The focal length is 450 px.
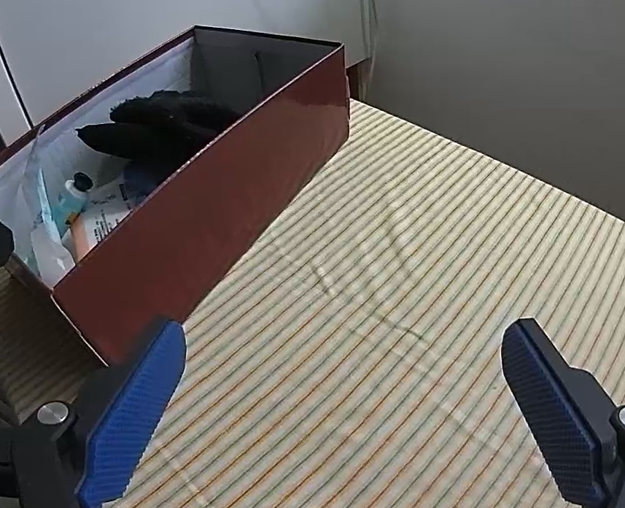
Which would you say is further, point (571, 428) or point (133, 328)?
point (133, 328)

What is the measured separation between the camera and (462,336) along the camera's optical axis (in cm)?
27.8

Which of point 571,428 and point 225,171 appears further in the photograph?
point 225,171

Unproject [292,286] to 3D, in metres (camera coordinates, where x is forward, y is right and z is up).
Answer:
(0.319, -0.014, -0.023)

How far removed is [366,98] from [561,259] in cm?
66.8

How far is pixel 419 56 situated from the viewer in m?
0.720

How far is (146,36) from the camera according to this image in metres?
0.495

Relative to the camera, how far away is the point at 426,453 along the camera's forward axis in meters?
0.232

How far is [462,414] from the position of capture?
243mm

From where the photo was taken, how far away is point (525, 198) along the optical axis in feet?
1.156

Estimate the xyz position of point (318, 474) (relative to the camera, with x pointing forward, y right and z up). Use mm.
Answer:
(231, 2, -124)

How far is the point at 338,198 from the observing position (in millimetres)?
373

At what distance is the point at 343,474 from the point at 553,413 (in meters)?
0.179

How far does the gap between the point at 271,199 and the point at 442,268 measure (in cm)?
14.0

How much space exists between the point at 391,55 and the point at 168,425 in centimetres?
73.5

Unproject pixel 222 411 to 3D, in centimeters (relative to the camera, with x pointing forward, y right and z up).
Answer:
(26.2, -5.5, -9.7)

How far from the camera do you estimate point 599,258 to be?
30.0 centimetres

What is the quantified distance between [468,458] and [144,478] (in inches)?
7.39

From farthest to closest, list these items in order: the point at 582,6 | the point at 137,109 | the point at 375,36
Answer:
the point at 375,36 → the point at 582,6 → the point at 137,109

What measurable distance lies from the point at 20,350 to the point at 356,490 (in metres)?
0.266

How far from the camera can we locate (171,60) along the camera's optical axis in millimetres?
419

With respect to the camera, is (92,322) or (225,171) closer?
(92,322)

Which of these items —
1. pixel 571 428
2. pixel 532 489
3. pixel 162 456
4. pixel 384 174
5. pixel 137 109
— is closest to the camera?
pixel 571 428
